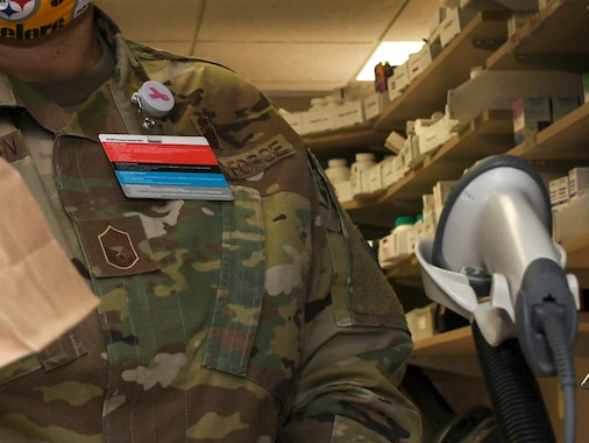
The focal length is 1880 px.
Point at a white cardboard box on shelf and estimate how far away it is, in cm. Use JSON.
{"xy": [506, 90], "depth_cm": 333.8}
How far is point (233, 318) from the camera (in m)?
1.59
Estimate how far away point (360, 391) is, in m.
1.60
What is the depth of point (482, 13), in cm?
332.7
